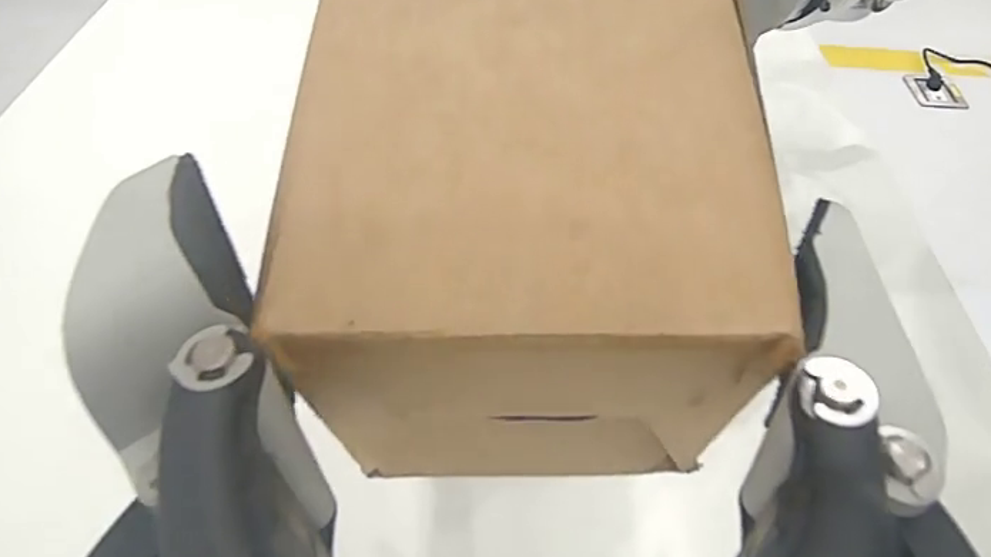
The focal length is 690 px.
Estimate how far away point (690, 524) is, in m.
0.28
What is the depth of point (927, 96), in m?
1.62
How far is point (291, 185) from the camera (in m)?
0.10
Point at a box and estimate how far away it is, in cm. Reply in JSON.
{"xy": [528, 251], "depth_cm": 10.0}
